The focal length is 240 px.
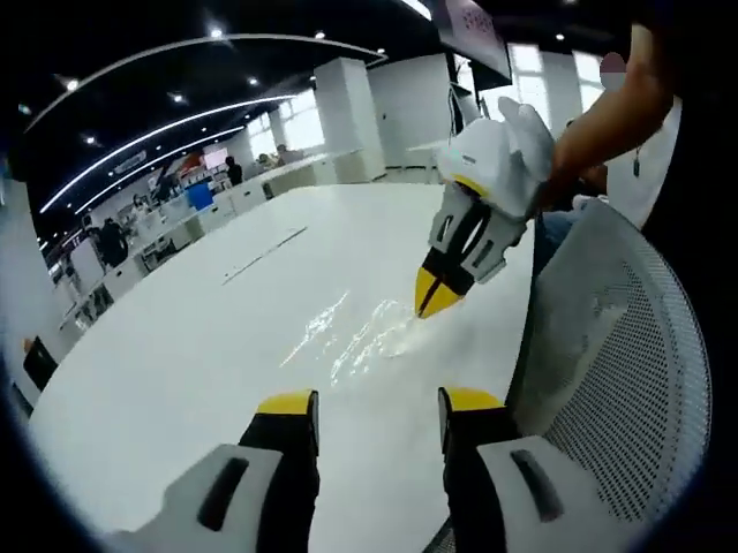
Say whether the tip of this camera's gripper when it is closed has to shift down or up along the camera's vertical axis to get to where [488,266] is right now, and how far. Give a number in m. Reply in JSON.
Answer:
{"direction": "up", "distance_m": 0.060}

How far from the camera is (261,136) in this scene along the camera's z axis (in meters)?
5.506

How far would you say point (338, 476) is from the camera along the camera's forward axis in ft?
0.545

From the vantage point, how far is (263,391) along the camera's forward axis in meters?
0.256

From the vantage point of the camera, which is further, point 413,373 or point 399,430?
point 413,373

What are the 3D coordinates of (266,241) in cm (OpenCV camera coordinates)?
(-32.1, -10.8, 66.9)

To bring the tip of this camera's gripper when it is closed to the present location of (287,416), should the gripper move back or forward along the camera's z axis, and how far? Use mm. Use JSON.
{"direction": "back", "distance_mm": 45}

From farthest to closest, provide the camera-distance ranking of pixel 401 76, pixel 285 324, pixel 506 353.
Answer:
pixel 401 76 > pixel 285 324 > pixel 506 353

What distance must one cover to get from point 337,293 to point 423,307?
0.190 meters

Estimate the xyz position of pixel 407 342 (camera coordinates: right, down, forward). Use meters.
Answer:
(0.040, 0.080, 0.292)

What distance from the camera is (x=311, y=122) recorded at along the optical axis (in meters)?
4.719

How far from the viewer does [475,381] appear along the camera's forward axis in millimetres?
228

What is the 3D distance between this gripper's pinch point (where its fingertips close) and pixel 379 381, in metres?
0.143

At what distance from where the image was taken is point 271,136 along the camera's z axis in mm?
5477

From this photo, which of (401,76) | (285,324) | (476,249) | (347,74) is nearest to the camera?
(476,249)

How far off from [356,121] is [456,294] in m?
4.791

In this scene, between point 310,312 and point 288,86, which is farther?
point 288,86

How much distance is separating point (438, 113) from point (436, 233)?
5.212 m

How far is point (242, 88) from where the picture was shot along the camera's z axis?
3.487 m

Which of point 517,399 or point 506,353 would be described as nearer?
point 517,399

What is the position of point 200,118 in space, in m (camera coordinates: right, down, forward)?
(-4.382, -3.995, 3.904)

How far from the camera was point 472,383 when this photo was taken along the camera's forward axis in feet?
0.747

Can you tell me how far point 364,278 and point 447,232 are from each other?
22.7 cm

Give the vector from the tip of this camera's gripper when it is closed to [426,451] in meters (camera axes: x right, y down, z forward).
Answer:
(0.049, 0.107, 0.053)

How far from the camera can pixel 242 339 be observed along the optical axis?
34.0 cm

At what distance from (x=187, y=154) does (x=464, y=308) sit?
762.9 cm

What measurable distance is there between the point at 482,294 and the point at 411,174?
15.485 feet
